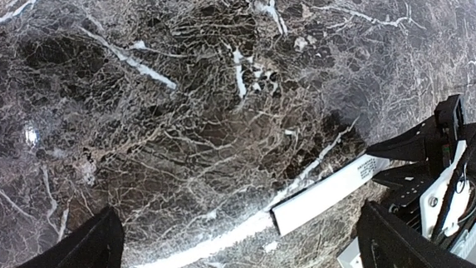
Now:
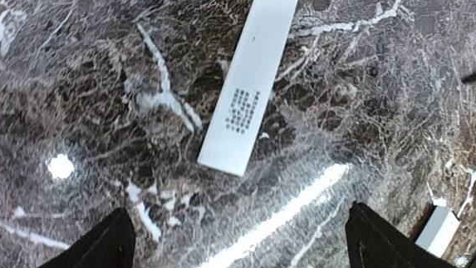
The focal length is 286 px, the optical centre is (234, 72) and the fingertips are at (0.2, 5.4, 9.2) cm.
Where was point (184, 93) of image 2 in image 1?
[280, 11]
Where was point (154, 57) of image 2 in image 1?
out of view
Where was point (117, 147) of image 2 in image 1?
[235, 24]
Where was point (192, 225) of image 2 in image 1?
[267, 94]
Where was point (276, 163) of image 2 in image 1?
[322, 74]
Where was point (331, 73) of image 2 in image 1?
[357, 39]
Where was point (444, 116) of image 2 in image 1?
[421, 104]
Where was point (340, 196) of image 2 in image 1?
[354, 117]
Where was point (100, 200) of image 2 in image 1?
[213, 54]
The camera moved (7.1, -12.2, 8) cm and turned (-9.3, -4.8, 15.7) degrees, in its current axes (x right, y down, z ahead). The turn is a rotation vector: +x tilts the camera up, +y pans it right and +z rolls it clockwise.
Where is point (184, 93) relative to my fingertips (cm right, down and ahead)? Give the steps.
Match in image 1: (280, 11)
Lens distortion: small
With the camera's turn undone = (280, 11) rotated by (9.3, 4.8, -15.7) degrees = (282, -55)
Disparity in y = -55 - 93 = -148 px
Pixels from centre = -55 - 72 = -127 px
Depth = (focal length * move down - pixels from centre * move ahead) / disparity = (286 * (-12.2) - (-127) * 8) / (-148) = (-3489.2 - (-1016)) / (-148) = -2473.2 / (-148) = 16.7 cm
Right of the camera = (x - centre x) * depth / focal length = (184 - 234) * 16.7 / 286 = -2.9 cm
Down from the camera = (y - centre y) * depth / focal length = (93 - 72) * 16.7 / 286 = 1.2 cm
From the fingertips = (right, down, depth) - fingertips = (-2.9, 1.2, 16.7) - (0.2, 5.4, 9.2) = (-3.1, -4.2, 7.5) cm
Between the fingers? no
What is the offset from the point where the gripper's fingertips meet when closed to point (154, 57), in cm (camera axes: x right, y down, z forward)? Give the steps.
Match in image 1: out of view, so can't triangulate
Depth by eye ≈ 16.1 cm
Right of the camera = (x - centre x) * depth / focal length = (154 - 234) * 16.1 / 286 = -4.5 cm
Down from the camera = (y - centre y) * depth / focal length = (57 - 72) * 16.1 / 286 = -0.8 cm
From the fingertips = (right, down, depth) - fingertips = (-4.5, -0.8, 16.1) - (0.2, 5.4, 9.2) = (-4.7, -6.2, 6.9) cm
Between the fingers? no
